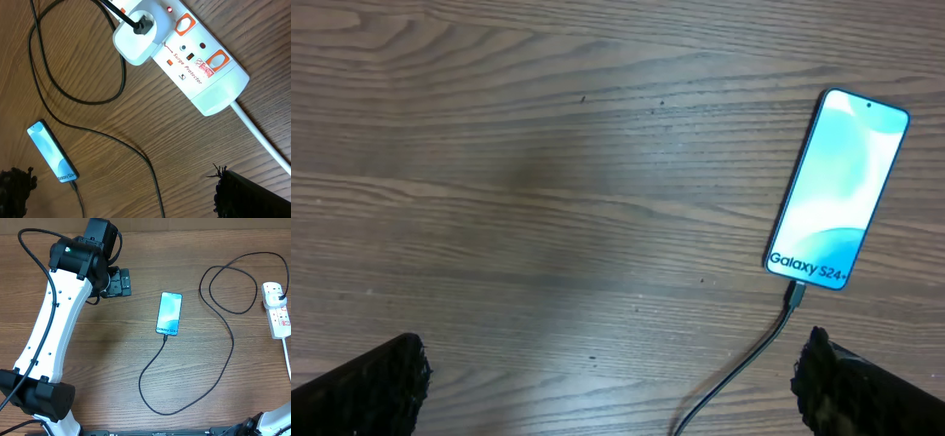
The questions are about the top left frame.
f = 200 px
(1) What is the distance between the camera and the white socket near <203, 69>? Measure in centimetres. Round it.
Solution: Roughly 23 cm.
(2) Say the depth of pixel <182, 163>. Measure in centimetres. Round it.
Solution: Roughly 32 cm.
(3) How far are the white socket near <203, 69> and the phone near <52, 152> from each other? Measure in centimetres. Round it.
Solution: Roughly 37 cm.
(4) Please compare the phone near <52, 152> and the charger near <140, 24> and say which is nearer to the camera.
Solution: The charger.
